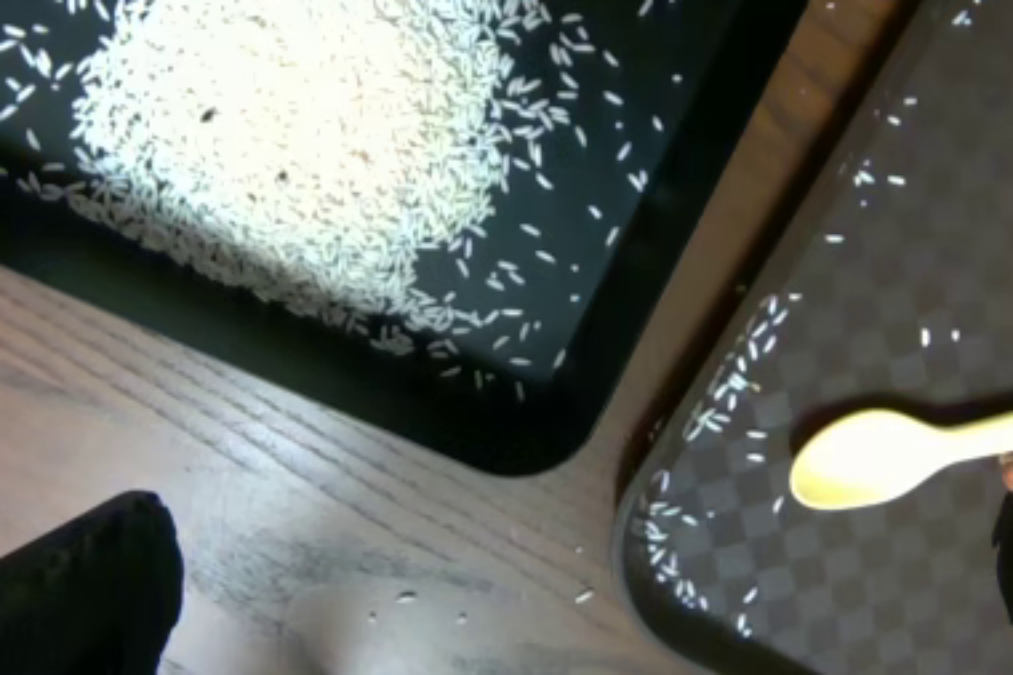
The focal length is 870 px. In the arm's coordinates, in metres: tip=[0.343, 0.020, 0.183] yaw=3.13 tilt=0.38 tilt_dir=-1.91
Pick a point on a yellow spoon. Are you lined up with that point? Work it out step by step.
Yellow spoon: pixel (875, 454)
Where the gripper would land: (504, 275)
Error right in the image ~ 0.128 m
Error up in the image ~ -0.064 m
Image right, in the arm's axes = (cos(yaw), sin(yaw)) = (cos(3.13), sin(3.13)) = (-1.000, 0.012)
Image up, in the arm's axes = (-sin(yaw), cos(yaw)) = (-0.012, -1.000)
Move = error right * image right + error up * image up = 0.128 * (-1.000, 0.012) + (-0.064) * (-0.012, -1.000) = (-0.127, 0.066) m
Target = tip + move = (0.343, 0.020) + (-0.127, 0.066) = (0.216, 0.086) m
Distance to move = sqrt((-0.127)**2 + 0.066**2) = 0.143 m
Lined up (within 0.02 m)? 0.143 >= 0.02, so no
